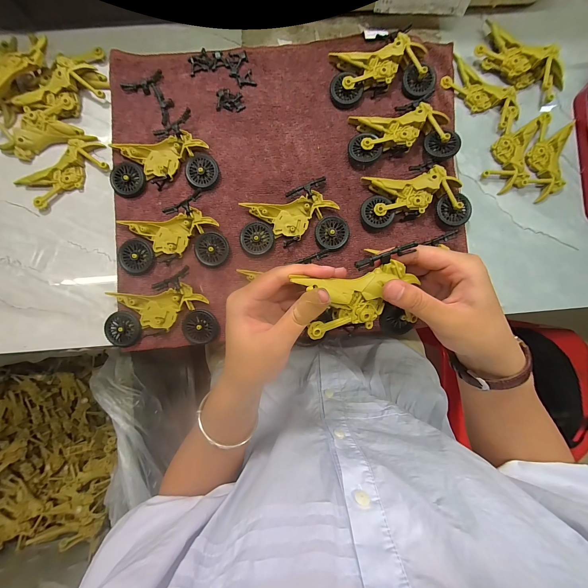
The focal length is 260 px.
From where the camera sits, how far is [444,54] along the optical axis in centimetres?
30.1

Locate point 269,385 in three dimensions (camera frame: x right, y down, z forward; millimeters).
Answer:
(-35, 133, 376)

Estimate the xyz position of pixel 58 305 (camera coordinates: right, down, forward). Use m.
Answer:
(-0.264, 0.013, 0.288)

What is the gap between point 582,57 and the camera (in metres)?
0.306

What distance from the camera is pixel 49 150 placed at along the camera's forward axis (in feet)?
0.977

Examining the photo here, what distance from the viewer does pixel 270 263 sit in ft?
0.958

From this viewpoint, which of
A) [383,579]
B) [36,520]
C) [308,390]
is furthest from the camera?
[36,520]

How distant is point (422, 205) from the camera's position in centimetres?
27.9

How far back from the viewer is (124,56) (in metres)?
0.294

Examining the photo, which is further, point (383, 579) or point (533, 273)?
point (533, 273)

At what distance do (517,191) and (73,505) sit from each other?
0.916m

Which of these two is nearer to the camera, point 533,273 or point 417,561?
point 417,561

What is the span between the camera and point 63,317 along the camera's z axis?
287 millimetres

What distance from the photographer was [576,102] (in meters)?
0.305

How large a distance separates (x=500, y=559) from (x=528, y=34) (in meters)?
0.524

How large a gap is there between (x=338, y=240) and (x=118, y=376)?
1.222 ft

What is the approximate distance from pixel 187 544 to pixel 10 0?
0.542m

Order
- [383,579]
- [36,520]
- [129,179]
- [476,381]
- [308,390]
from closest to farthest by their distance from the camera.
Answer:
1. [383,579]
2. [476,381]
3. [129,179]
4. [308,390]
5. [36,520]

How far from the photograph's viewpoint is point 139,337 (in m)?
0.279

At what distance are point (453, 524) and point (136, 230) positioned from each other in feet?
1.209

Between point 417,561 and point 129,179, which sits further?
point 129,179

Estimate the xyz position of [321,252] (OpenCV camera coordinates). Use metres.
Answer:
(0.031, -0.047, 0.290)

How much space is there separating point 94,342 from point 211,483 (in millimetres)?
193
